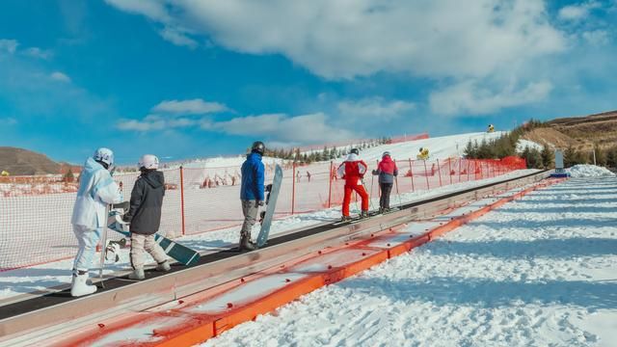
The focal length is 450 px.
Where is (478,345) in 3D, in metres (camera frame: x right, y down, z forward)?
(1.54, 1.56, 4.04)

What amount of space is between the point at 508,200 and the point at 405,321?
16.4 m

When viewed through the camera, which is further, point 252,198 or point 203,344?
point 252,198

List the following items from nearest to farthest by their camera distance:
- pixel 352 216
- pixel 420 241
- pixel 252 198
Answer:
pixel 252 198 < pixel 420 241 < pixel 352 216

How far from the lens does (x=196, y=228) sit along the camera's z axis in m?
13.7

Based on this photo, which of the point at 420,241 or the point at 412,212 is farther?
the point at 412,212

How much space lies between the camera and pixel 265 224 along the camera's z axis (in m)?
8.42

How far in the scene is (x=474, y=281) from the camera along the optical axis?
637 centimetres

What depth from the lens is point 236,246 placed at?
877 centimetres

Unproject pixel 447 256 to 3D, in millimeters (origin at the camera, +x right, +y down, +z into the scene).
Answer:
(2585, 1547, 8266)

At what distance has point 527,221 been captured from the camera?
12969 mm

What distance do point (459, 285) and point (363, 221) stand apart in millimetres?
5183

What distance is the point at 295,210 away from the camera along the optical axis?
18016mm

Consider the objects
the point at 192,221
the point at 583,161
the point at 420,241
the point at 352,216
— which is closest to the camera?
the point at 420,241

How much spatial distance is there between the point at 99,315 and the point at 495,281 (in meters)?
5.16

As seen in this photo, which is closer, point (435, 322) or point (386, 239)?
point (435, 322)

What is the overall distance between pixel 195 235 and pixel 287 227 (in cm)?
246

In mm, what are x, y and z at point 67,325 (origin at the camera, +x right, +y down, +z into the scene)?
(-2544, 1606, 4711)

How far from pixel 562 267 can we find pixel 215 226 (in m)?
9.86

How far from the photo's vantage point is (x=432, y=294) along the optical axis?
229 inches

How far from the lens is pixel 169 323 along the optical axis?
4.77 m

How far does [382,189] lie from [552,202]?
29.1ft

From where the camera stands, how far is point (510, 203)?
18.3 metres
